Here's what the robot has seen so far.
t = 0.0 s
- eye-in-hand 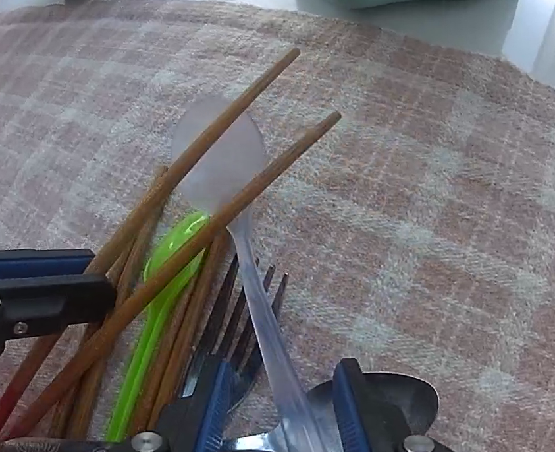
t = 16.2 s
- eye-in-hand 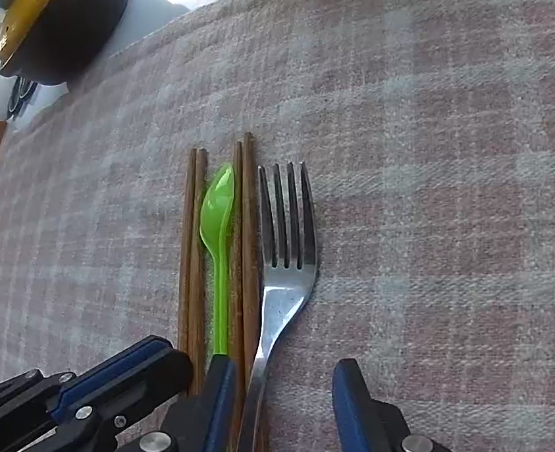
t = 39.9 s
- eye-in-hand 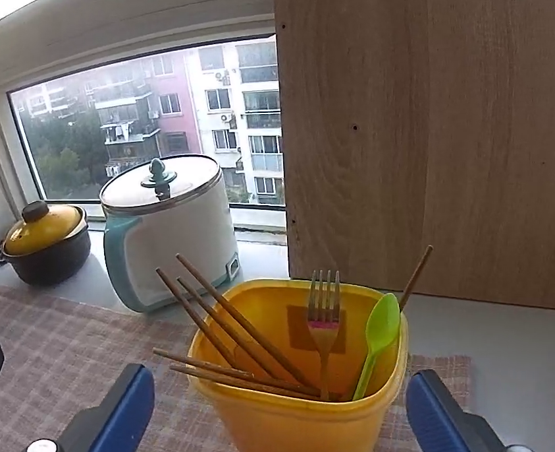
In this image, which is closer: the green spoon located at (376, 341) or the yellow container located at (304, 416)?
The yellow container sits closer.
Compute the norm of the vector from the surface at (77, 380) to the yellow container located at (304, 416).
They're about 13.3in apart.
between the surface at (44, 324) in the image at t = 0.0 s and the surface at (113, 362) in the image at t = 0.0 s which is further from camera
The surface at (113, 362) in the image at t = 0.0 s is deeper.
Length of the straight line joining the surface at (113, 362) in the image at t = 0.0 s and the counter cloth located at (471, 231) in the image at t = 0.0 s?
Close to 5.7in.
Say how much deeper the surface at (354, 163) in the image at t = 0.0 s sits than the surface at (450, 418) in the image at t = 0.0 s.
Something like 1.8in.
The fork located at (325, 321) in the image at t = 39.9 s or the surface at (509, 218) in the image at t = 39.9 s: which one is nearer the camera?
Pretty sure it's the fork located at (325, 321) in the image at t = 39.9 s.
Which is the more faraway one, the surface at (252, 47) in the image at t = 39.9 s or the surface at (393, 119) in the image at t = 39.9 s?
The surface at (252, 47) in the image at t = 39.9 s, it's more distant.
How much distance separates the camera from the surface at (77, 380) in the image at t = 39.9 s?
16.6in or so.
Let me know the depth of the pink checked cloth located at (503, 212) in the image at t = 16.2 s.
About 4.5in from the camera.
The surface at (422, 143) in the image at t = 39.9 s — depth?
I'd say 17.0in.
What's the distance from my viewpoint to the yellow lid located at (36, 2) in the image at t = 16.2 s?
Estimated at 11.0in.
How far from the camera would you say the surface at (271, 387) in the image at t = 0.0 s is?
Close to 5.0in.
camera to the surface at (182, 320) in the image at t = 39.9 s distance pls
Around 19.7in.
